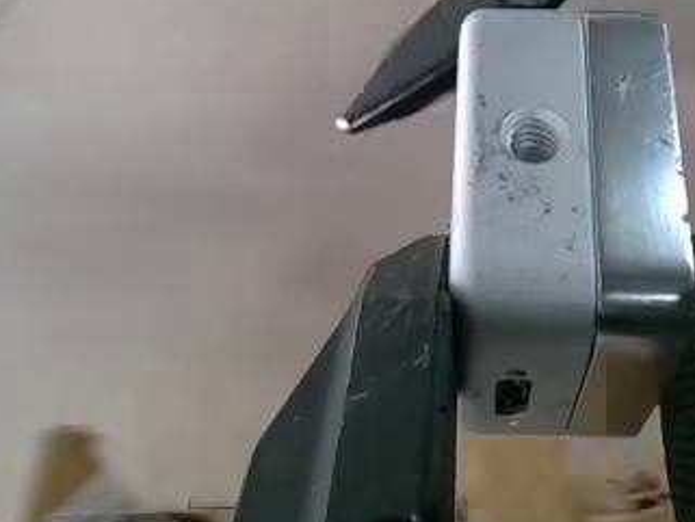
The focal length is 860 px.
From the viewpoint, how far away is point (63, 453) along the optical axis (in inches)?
8.01

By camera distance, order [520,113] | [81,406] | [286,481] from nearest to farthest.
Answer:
[286,481], [520,113], [81,406]

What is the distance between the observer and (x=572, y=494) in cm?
15.7

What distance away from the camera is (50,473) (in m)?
0.20

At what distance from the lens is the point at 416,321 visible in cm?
7.5

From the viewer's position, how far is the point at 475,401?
9.1 centimetres

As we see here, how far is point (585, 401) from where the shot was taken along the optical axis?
8.9cm

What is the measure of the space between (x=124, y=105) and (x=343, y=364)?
22.9 cm

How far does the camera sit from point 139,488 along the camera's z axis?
19.5 centimetres

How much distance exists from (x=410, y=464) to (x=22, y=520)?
0.15 m

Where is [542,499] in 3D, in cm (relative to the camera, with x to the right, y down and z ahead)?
(3.6, 4.4, 15.8)

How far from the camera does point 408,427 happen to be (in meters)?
0.07

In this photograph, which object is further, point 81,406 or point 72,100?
point 72,100

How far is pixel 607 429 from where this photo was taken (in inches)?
3.71

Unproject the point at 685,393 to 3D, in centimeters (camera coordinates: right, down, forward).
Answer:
(3.2, 1.3, 7.8)

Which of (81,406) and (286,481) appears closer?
(286,481)

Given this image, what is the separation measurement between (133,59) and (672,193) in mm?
248

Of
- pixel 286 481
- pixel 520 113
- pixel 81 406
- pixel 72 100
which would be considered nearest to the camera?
pixel 286 481

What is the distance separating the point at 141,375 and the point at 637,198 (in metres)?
0.16

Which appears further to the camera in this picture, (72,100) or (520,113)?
(72,100)

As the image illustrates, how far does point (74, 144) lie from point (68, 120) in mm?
12

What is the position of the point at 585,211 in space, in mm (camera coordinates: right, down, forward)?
(23, -5, 82)
